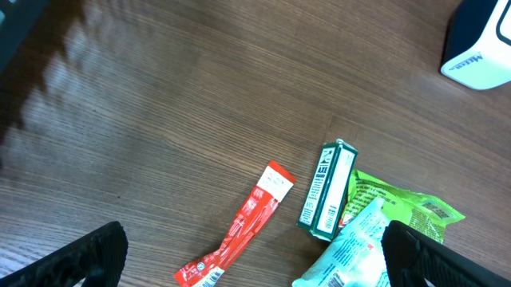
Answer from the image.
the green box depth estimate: 25 centimeters
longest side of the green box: 10 centimeters
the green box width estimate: 4 centimeters
